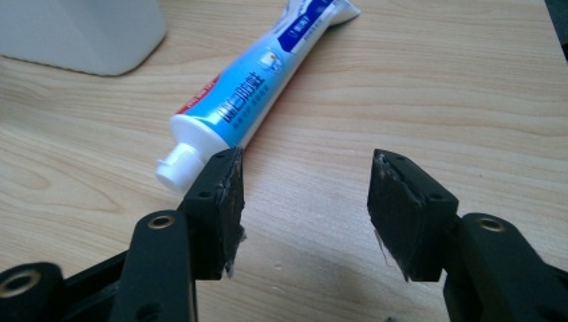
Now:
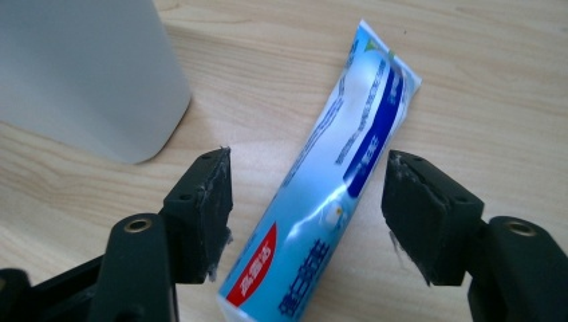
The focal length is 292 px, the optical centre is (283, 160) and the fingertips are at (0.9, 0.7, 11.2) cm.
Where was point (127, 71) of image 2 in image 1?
out of view
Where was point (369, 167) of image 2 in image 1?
[300, 34]
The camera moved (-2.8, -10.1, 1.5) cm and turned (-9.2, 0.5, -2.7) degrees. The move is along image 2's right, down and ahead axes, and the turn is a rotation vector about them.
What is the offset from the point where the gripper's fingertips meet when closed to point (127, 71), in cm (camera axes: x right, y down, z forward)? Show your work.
In image 1: out of view, so can't triangulate
Depth by eye ~ 12.7 cm
Right of the camera = (x - centre x) * depth / focal length = (127 - 283) * 12.7 / 292 = -6.8 cm
Down from the camera = (y - centre y) * depth / focal length = (71 - 160) * 12.7 / 292 = -3.9 cm
From the fingertips = (right, down, depth) - fingertips = (-6.8, -3.9, 12.7) - (0.9, 0.7, 11.2) = (-7.7, -4.6, 1.5) cm
If I closed now, would that point be between the fingertips? no
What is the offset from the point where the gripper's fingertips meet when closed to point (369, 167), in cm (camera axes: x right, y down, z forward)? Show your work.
In image 1: (300, 34)
Lens distortion: small
Corrected for the turn = (300, 34) rotated by (9.2, -0.5, 2.7) degrees = (306, -25)
Parallax in y = -25 - 167 = -192 px
Pixels from centre = -25 - 160 = -185 px
Depth = (focal length * move down - pixels from centre * move ahead) / parallax = (292 * (-10.1) - (-185) * 1.5) / (-192) = (-2949.2 - (-277.5)) / (-192) = -2671.7 / (-192) = 13.9 cm
Right of the camera = (x - centre x) * depth / focal length = (369 - 283) * 13.9 / 292 = 4.1 cm
Down from the camera = (y - centre y) * depth / focal length = (167 - 160) * 13.9 / 292 = 0.3 cm
From the fingertips = (right, down, depth) - fingertips = (4.1, 0.3, 13.9) - (0.9, 0.7, 11.2) = (3.2, -0.4, 2.7) cm
If I closed now, would that point be between the fingertips? no
